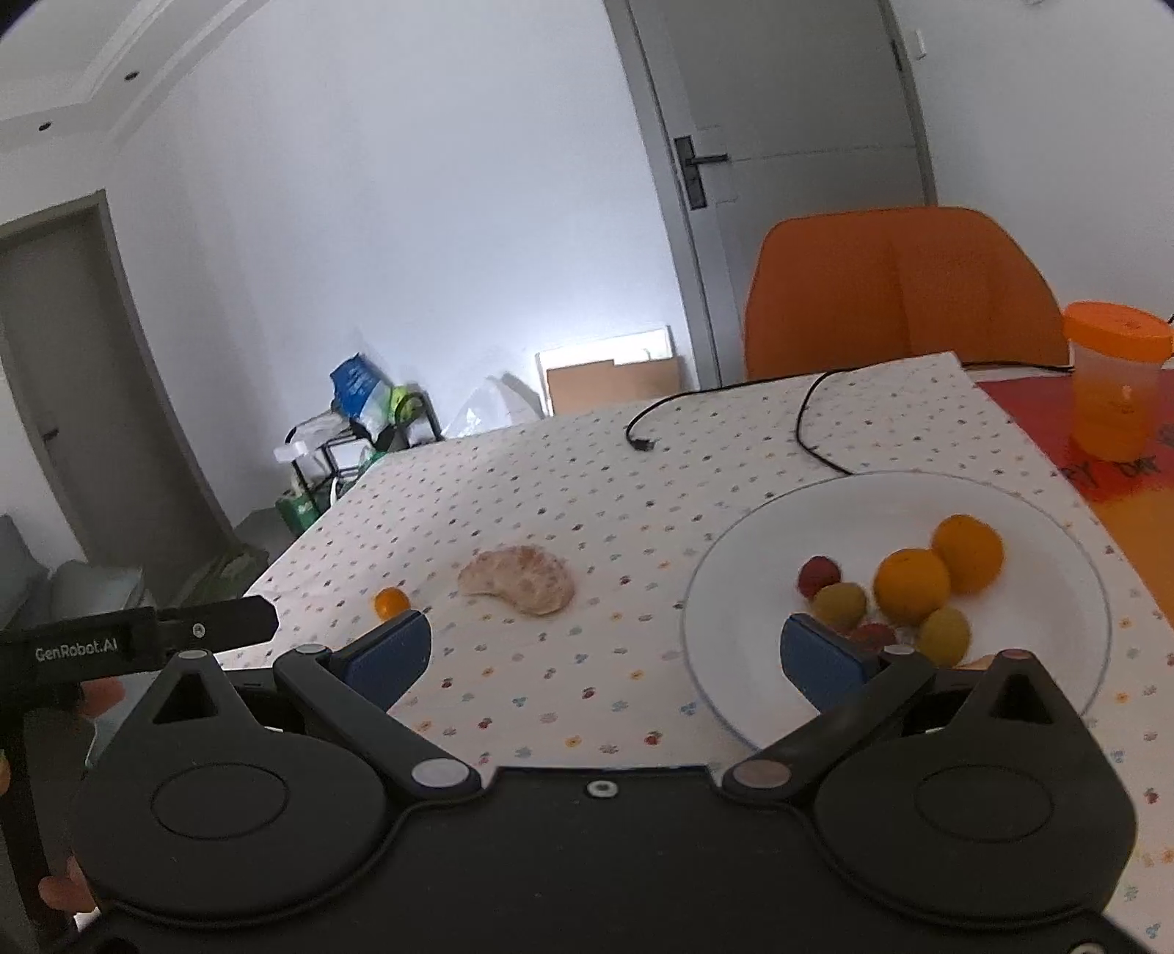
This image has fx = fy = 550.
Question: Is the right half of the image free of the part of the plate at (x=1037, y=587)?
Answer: No.

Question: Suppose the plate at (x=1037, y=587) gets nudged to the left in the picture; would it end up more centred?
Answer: Yes.

